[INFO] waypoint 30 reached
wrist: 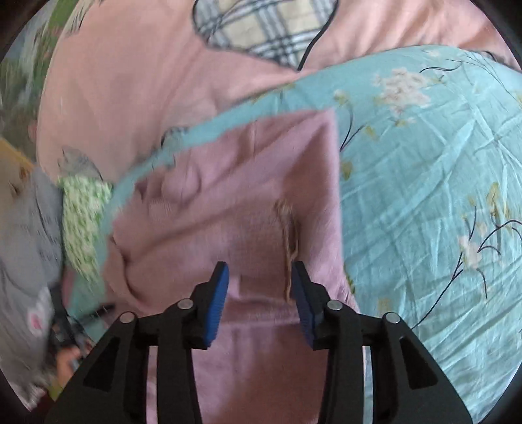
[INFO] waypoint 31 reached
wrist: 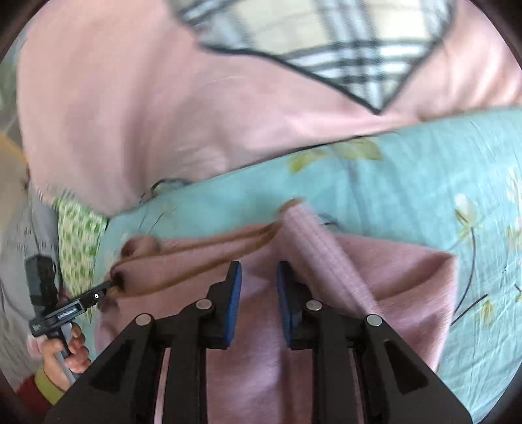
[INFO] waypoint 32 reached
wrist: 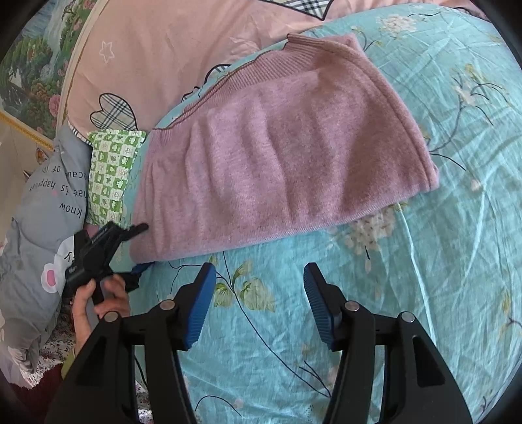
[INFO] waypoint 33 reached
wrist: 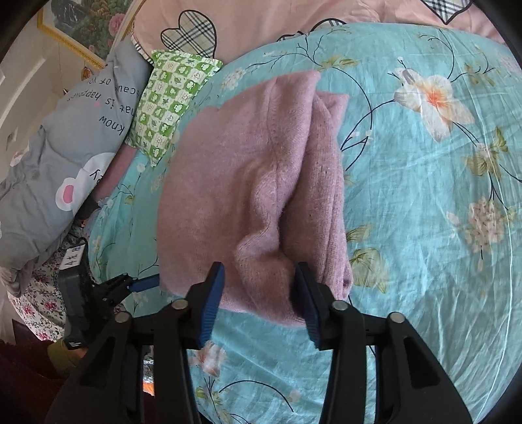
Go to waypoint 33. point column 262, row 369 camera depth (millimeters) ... 154
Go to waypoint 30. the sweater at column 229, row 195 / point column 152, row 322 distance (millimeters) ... 142
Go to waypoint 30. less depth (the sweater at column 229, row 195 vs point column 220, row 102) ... sweater at column 229, row 195
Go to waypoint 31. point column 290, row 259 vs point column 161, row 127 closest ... point column 290, row 259
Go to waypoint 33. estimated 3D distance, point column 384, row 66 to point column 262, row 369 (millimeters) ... 390
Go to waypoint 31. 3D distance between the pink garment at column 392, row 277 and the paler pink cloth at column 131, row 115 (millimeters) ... 234
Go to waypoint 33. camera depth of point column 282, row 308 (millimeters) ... 108
